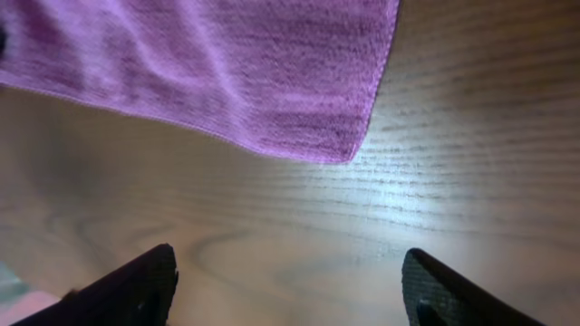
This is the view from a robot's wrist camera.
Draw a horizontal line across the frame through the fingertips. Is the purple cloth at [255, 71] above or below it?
above

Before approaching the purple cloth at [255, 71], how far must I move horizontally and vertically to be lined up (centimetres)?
1.5 cm left, 5.3 cm up

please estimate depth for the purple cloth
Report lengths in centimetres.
13.5 cm

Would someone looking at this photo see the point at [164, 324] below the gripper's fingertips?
yes

